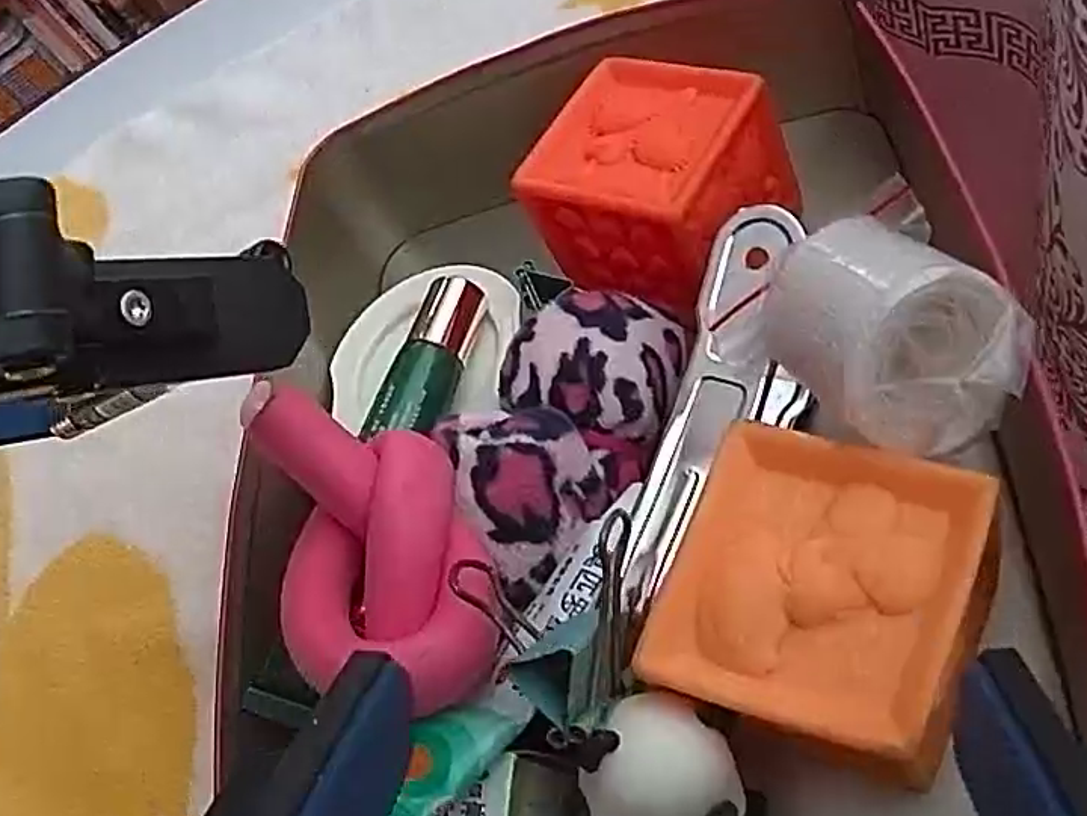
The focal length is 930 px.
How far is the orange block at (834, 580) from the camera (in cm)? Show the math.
Real size ~ 5.3 cm
Edge pixels: (777, 731), (883, 453)
Size in pixels = sqrt((883 - 777)**2 + (731 - 453)**2) = 298 px
Distance from the camera = focal length * real size / size in pixels = 930 * 5.3 / 298 = 16.5 cm
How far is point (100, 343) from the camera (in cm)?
10.5
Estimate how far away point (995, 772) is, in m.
0.10
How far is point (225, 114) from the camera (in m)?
0.42
